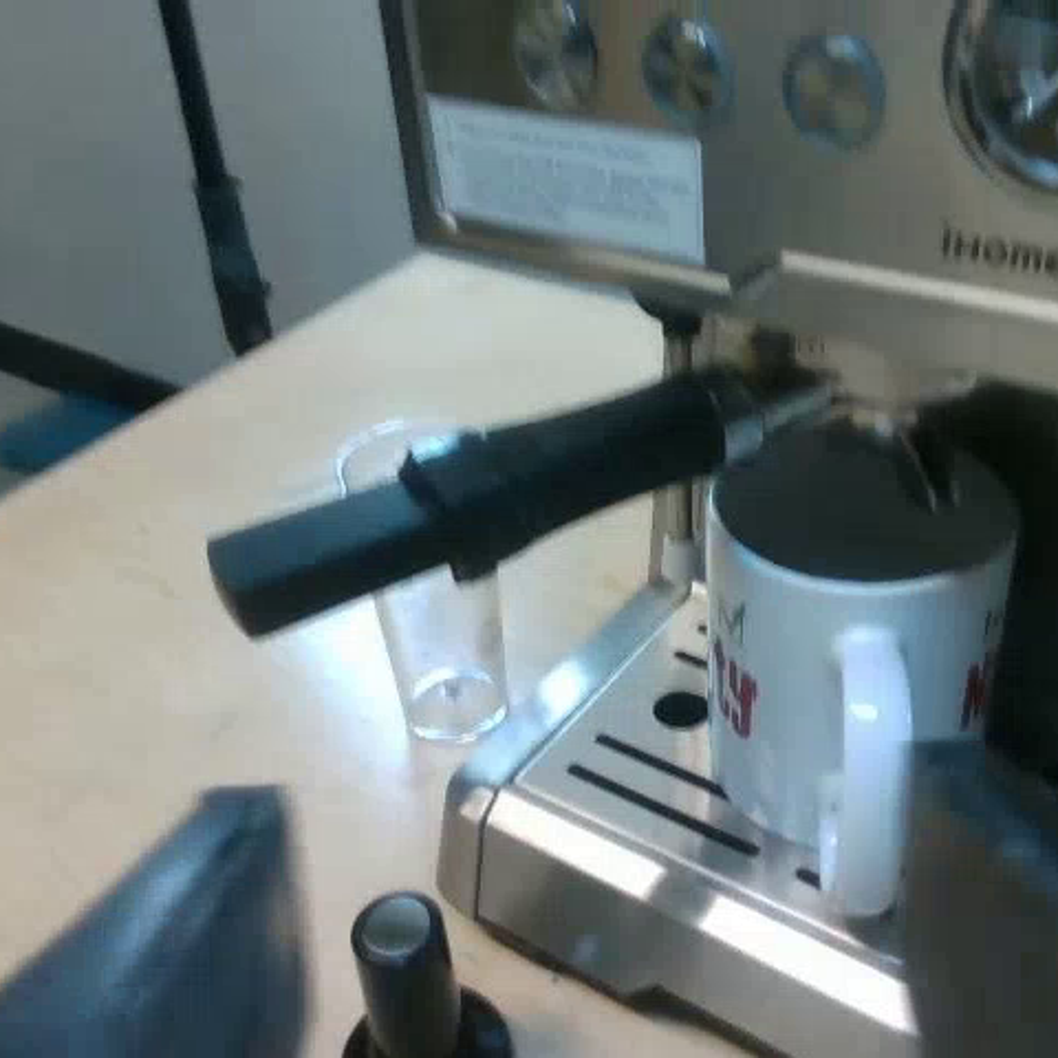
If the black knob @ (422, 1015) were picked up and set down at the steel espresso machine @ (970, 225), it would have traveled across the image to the right.
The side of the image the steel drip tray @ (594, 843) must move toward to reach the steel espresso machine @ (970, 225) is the right.
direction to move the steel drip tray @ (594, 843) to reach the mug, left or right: right
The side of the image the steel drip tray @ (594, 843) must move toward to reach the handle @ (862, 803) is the right.
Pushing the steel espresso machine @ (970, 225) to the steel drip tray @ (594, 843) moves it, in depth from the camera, farther
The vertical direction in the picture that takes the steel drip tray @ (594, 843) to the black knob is down.
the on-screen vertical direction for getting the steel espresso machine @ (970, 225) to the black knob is down
